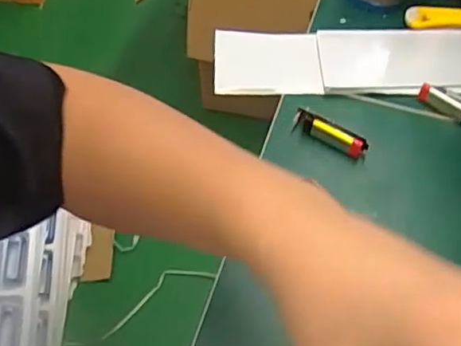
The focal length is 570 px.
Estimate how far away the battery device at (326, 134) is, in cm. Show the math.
Endpoints: (294, 116), (366, 153)
True size ≈ 6.9 cm
Apparent size = √((366 - 294)² + (153 - 116)²) = 81 px
Distance = focal length × true size / apparent size = 570 × 6.9 / 81 = 48.6 cm
